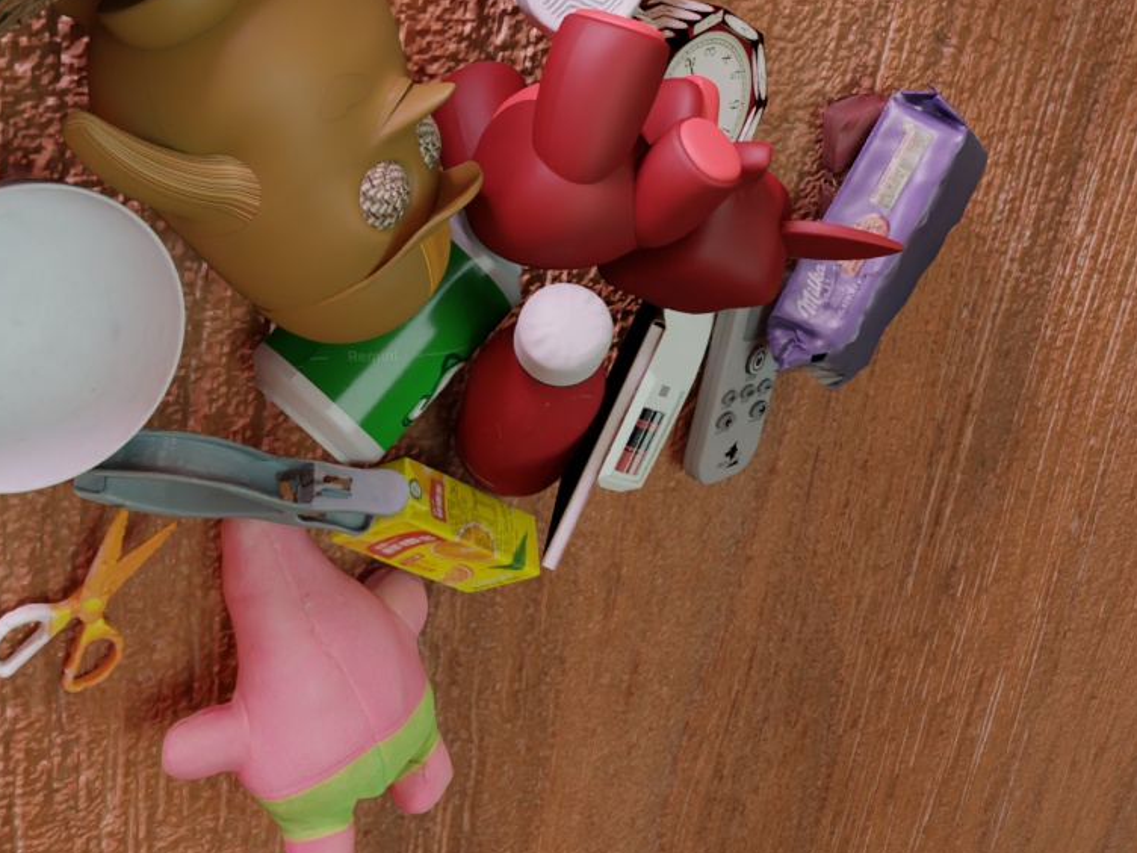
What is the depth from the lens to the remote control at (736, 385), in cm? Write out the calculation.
Edges: (756, 307), (711, 483)
Actual size parallel to the image plane ≈ 12.4 cm
Size in pixels = sqrt((756 - 711)^2 + (483 - 307)^2) = 182 px
Focal length ≈ 1390 px
Depth = focal length * actual size / size in pixels = 1390 * 12.4 / 182 = 94.7 cm
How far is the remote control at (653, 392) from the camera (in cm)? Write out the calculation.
Edges: (692, 314), (620, 491)
Actual size parallel to the image plane ≈ 12.5 cm
Size in pixels = sqrt((692 - 620)^2 + (491 - 314)^2) = 191 px
Depth = focal length * actual size / size in pixels = 1390 * 12.5 / 191 = 91.0 cm
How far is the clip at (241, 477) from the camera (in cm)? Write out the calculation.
Edges: (95, 467), (405, 505)
Actual size parallel to the image plane ≈ 15.5 cm
Size in pixels = sqrt((405 - 95)^2 + (505 - 467)^2) = 312 px
Depth = focal length * actual size / size in pixels = 1390 * 15.5 / 312 = 69.1 cm
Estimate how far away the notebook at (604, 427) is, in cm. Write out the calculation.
Edges: (656, 309), (541, 564)
Actual size parallel to the image plane ≈ 16.1 cm
Size in pixels = sqrt((656 - 541)^2 + (564 - 309)^2) = 280 px
Depth = focal length * actual size / size in pixels = 1390 * 16.1 / 280 = 79.9 cm
